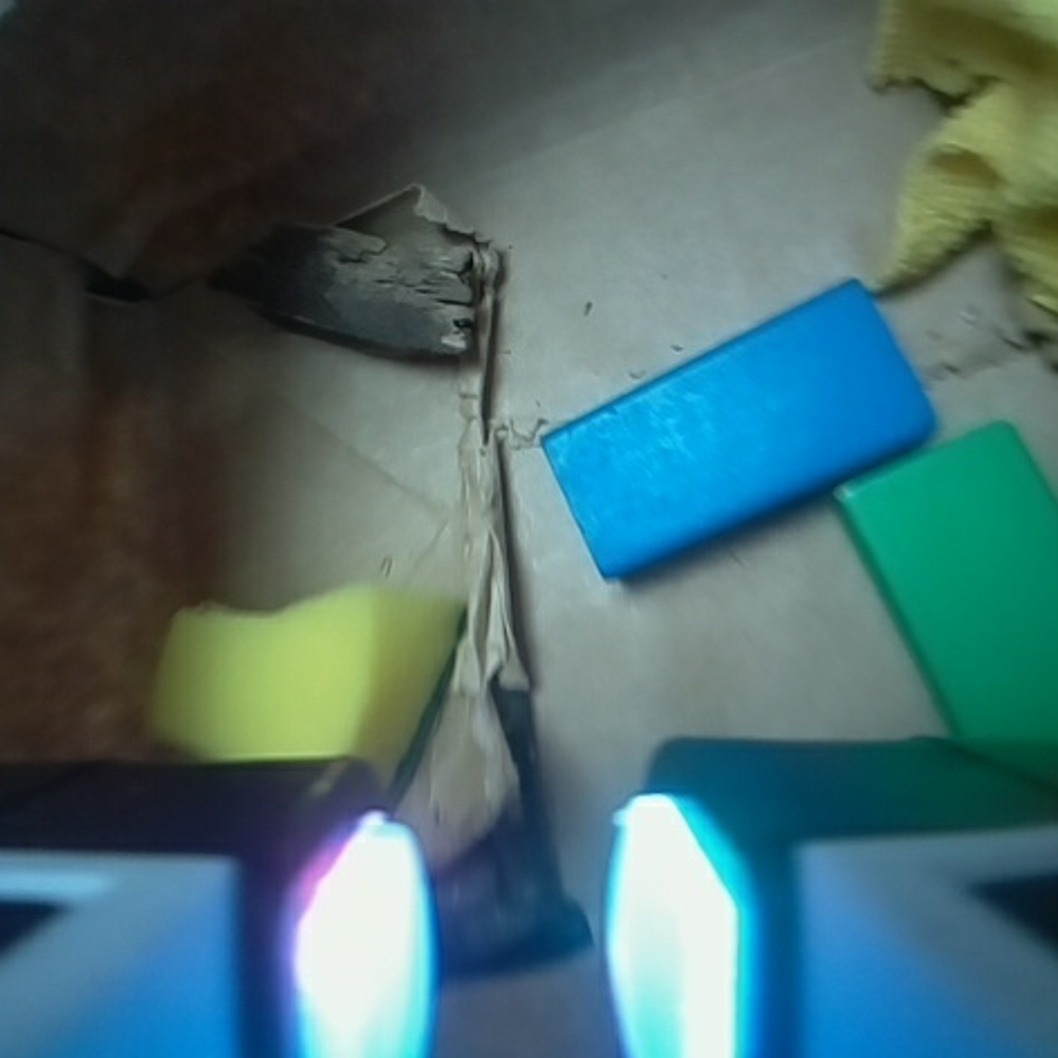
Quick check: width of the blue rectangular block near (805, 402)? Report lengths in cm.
Maybe 3 cm.

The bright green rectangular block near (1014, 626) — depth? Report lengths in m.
0.11 m from the camera.

